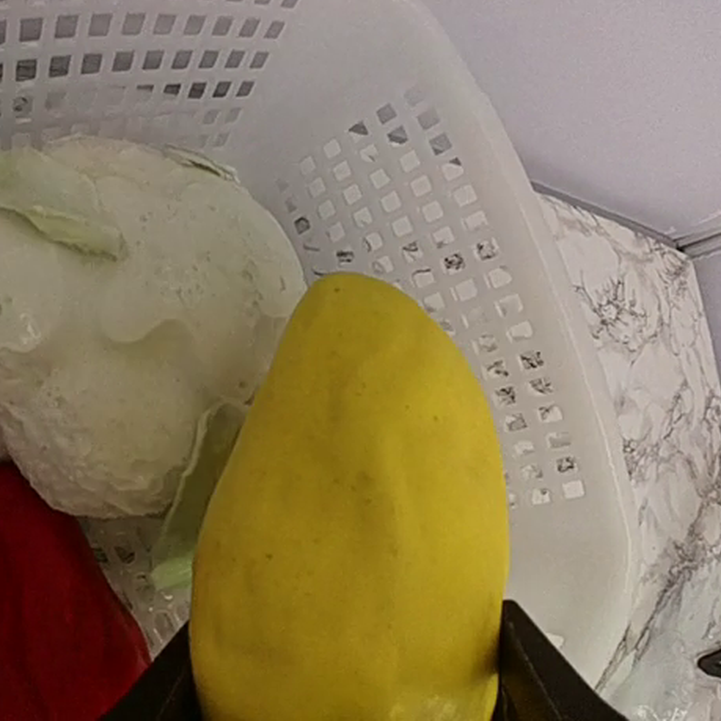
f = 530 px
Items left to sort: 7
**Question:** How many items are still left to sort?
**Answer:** 7 items

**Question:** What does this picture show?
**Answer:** A gripper holds a smooth yellow object over a white plastic basket that has a pale cauliflower-like item and something red in it.

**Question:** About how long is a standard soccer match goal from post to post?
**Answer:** About 7.3 metres (8 yards)

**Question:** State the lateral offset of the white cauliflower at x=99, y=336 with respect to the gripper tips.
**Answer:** left: 5.3cm

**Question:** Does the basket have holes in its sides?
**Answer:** Yes, it does.

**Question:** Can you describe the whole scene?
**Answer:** A large yellow object, rounded and narrower at the top, is held between dark gripper fingers in the foreground. Behind it is a white plastic basket with square holes, holding a whitish cauliflower-like item with pale green leaves and a smooth red object. The basket sits on a white surface with a grey marble pattern, next to a plain pale wall or panel.

